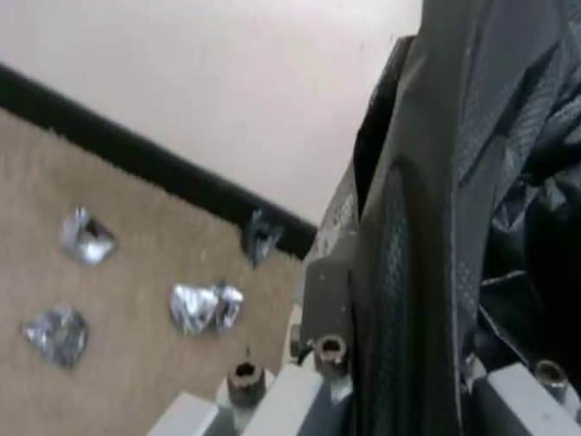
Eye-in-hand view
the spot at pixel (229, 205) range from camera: 62.4 centimeters.
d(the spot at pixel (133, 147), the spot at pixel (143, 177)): 3.5 centimeters.
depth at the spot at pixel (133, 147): 60.3 centimeters.
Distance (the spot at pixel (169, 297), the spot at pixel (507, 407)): 51.2 centimeters.
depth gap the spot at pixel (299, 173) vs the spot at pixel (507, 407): 50.0 centimeters.
